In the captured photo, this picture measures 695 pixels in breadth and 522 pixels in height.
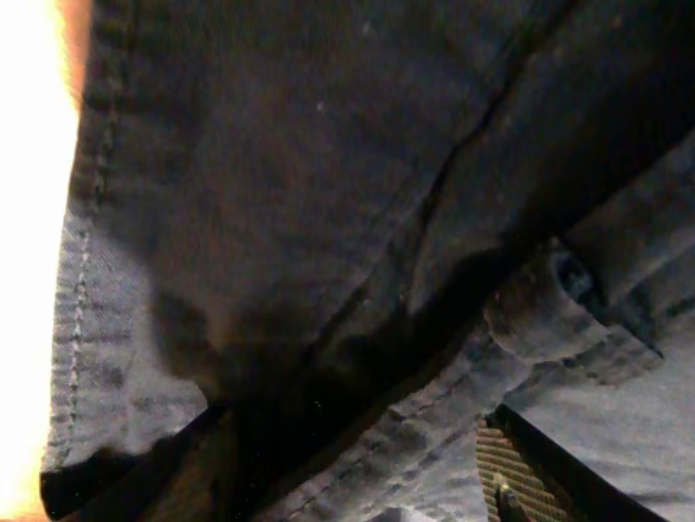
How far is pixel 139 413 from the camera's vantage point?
98 mm

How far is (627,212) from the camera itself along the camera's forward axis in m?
0.076

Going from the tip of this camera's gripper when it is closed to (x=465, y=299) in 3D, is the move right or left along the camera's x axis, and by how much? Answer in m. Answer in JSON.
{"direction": "right", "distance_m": 0.020}

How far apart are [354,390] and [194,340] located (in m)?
0.034

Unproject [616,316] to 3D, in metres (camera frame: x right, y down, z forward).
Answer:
(0.049, 0.010, 0.085)

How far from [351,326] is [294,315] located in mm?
11

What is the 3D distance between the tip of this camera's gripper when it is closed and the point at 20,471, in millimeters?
87

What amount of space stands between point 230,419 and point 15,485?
0.246 ft

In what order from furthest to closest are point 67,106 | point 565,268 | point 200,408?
point 200,408, point 565,268, point 67,106

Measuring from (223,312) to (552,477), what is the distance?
59 millimetres

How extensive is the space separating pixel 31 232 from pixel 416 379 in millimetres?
68

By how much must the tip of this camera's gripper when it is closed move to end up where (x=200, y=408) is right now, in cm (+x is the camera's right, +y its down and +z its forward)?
(-3.2, -0.3, 0.4)

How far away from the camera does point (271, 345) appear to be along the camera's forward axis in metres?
0.091

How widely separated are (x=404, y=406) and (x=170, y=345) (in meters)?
0.046

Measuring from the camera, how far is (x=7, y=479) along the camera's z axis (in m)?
0.119

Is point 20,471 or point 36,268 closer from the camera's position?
point 36,268

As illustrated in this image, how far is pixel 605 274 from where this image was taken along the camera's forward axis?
3.14 inches

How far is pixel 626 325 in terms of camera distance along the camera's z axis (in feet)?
0.285

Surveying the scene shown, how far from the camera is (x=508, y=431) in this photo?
3.04 inches

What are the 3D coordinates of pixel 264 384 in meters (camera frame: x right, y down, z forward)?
(-0.017, 0.025, 0.096)

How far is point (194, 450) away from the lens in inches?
2.87

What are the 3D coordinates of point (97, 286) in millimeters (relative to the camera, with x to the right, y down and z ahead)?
(-40, 4, 76)

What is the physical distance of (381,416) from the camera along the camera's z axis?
92mm

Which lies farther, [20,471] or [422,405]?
[20,471]

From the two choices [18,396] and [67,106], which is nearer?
[67,106]

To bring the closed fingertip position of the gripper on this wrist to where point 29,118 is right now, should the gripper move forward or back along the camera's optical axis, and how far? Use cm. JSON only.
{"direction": "back", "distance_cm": 4.0}

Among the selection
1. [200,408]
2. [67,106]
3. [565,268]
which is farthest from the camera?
[200,408]
